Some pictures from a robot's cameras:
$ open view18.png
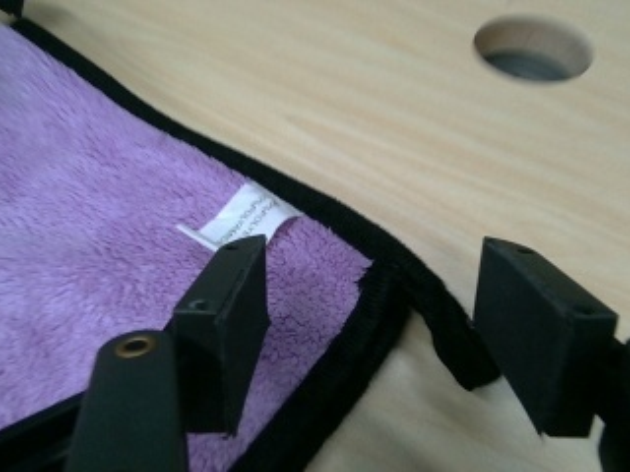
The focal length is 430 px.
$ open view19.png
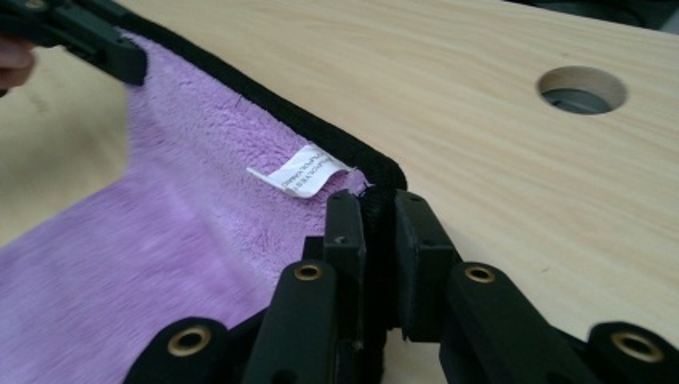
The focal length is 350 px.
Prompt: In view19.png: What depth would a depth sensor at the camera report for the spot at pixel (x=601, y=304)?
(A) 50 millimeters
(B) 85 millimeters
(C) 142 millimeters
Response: C

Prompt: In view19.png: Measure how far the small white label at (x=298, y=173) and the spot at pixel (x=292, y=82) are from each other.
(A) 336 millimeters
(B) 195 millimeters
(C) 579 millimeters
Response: B

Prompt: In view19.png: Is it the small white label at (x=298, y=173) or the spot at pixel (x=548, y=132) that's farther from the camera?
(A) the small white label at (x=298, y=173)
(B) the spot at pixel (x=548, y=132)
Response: B

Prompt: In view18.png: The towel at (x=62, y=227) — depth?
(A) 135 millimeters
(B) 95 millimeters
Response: A

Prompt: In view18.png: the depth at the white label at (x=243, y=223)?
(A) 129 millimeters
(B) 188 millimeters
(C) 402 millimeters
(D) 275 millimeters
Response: A

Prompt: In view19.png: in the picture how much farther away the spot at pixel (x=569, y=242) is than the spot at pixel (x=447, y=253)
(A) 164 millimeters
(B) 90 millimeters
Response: B

